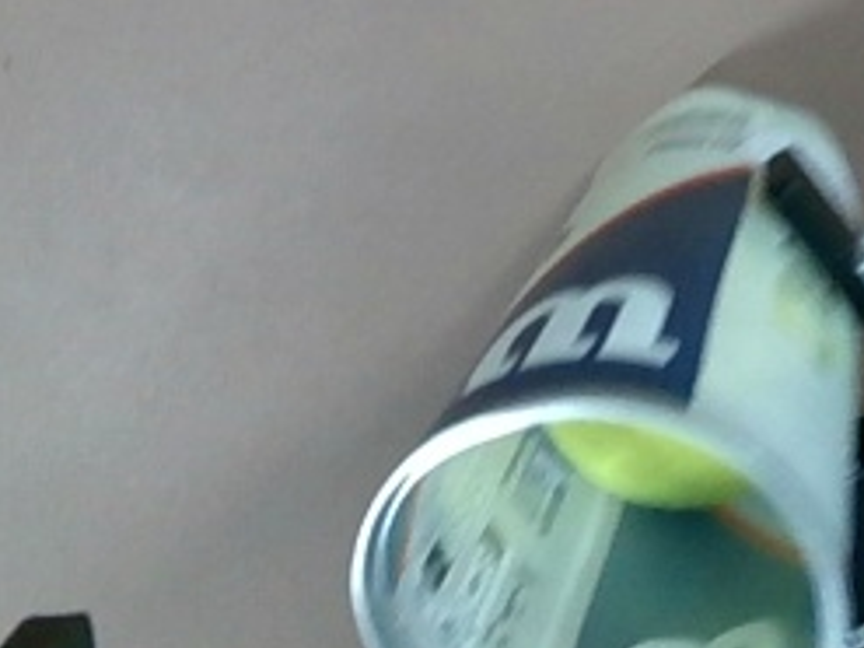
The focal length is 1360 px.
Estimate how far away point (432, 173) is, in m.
0.413
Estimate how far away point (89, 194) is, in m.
0.433
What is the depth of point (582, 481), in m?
0.286
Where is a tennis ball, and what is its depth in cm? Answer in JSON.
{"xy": [645, 467], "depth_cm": 28.2}
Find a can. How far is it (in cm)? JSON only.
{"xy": [599, 590], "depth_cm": 26.6}
